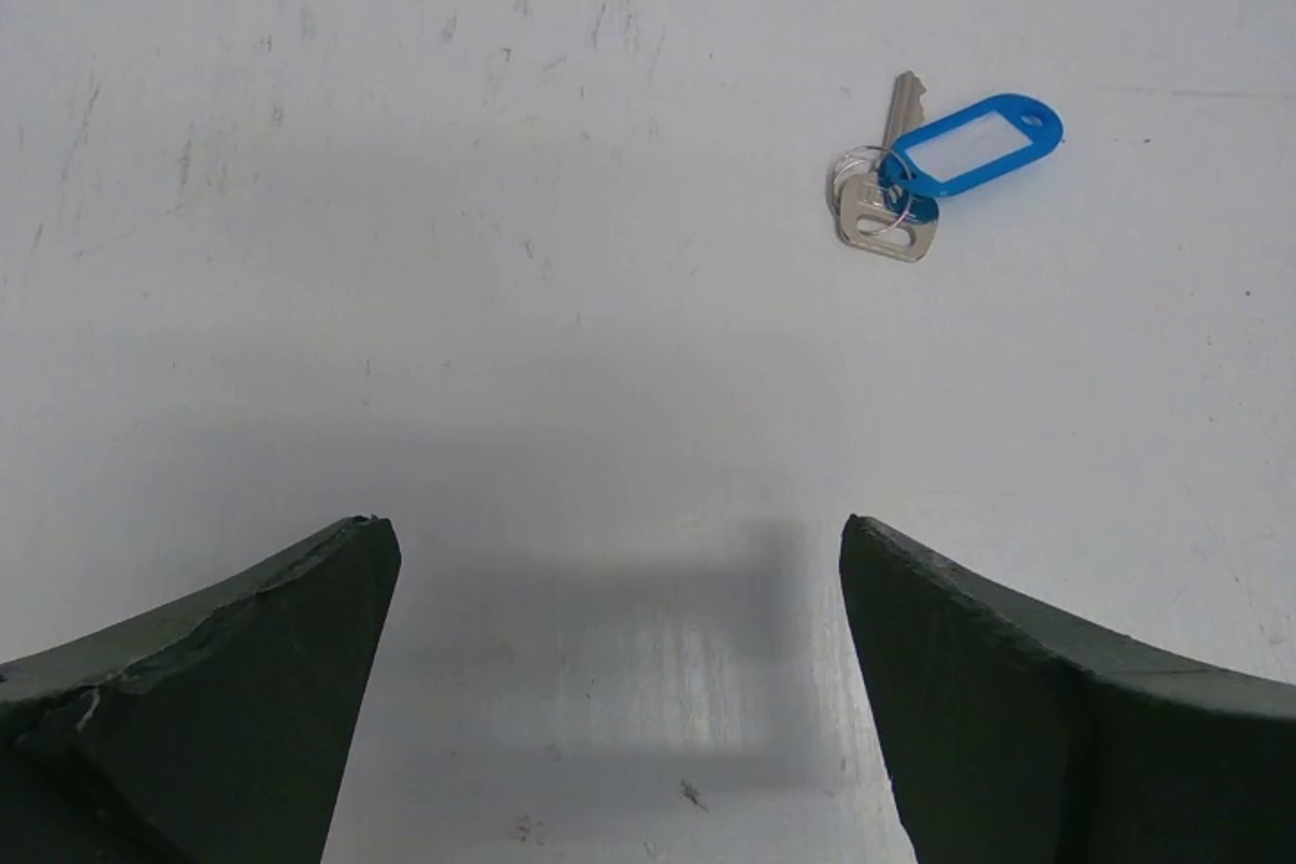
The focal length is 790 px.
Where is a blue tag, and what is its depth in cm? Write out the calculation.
Position in the image: (1003, 134)
Edge pixels: (882, 184), (1053, 112)
Size in the image = sqrt((1053 - 882)**2 + (184 - 112)**2) = 186 px
Real size ~ 4.9 cm
Distance from the camera = focal length * real size / size in the image = 790 * 4.9 / 186 = 20.8 cm
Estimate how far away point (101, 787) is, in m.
0.068
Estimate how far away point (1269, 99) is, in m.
0.206
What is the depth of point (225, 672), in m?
0.090
